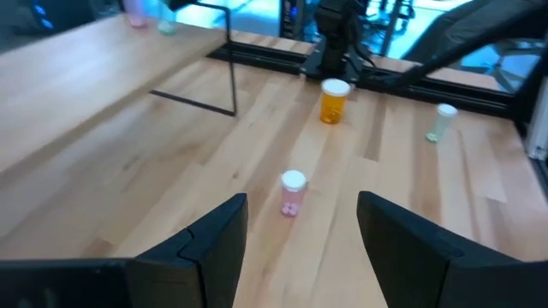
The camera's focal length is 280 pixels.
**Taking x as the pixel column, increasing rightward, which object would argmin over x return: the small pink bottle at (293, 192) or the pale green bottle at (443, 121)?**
the small pink bottle

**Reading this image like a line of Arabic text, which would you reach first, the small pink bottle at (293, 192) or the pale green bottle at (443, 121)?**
the pale green bottle

